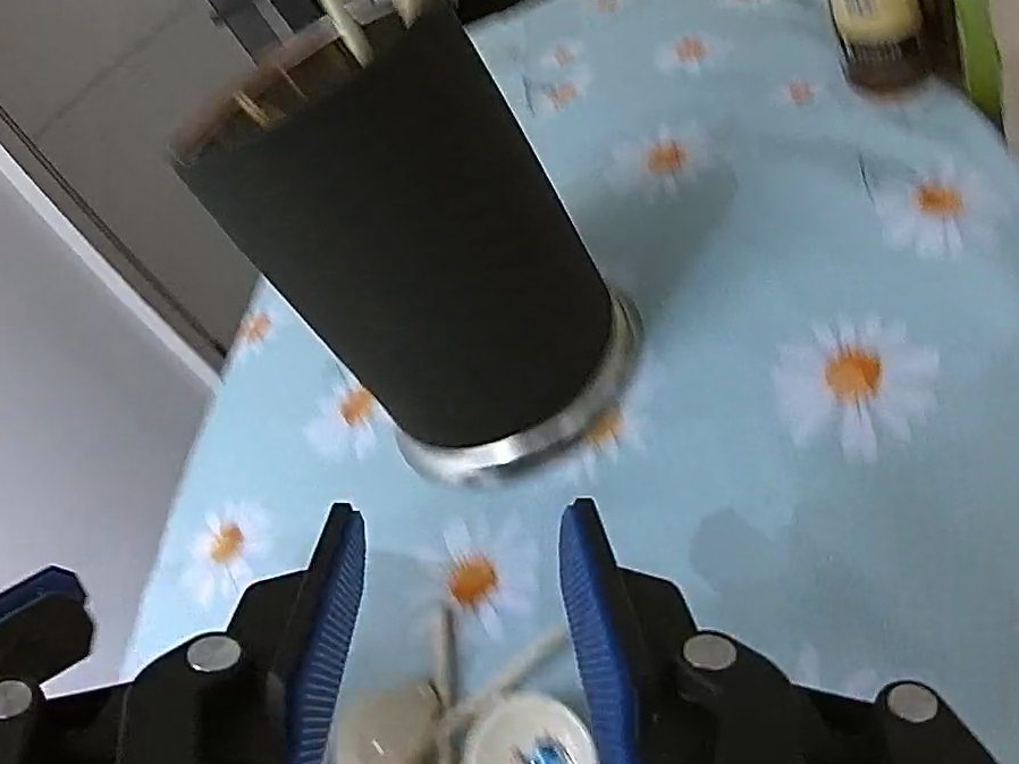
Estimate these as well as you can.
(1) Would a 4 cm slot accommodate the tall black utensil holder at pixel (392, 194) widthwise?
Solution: no
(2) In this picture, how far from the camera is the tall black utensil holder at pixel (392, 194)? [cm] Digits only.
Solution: 19.6
